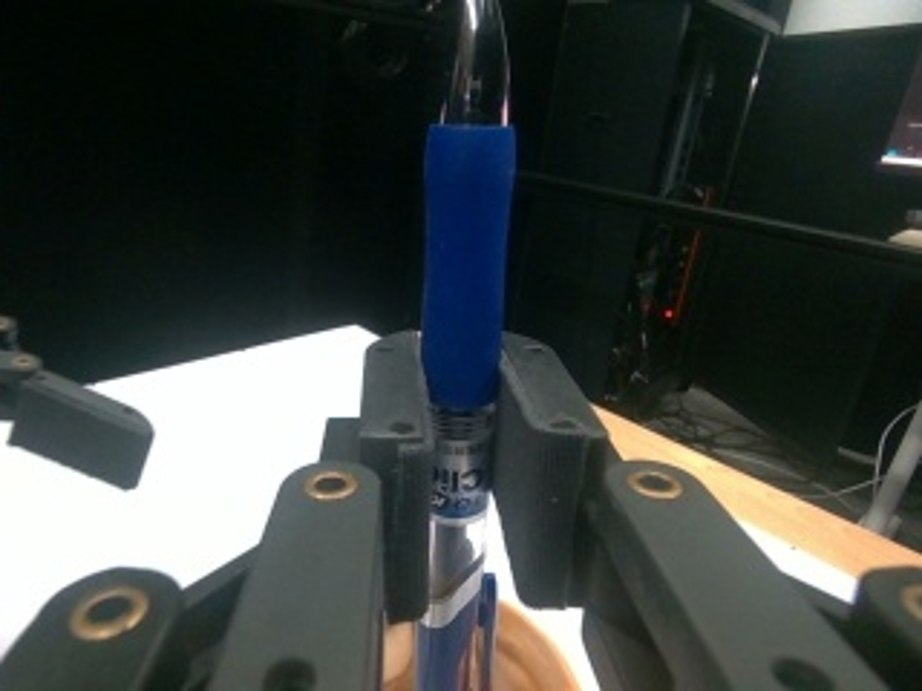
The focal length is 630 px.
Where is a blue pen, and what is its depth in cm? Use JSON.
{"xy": [468, 151], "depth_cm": 8.3}
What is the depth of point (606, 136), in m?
1.376
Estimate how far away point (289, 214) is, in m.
1.255
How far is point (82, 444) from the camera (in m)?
0.187
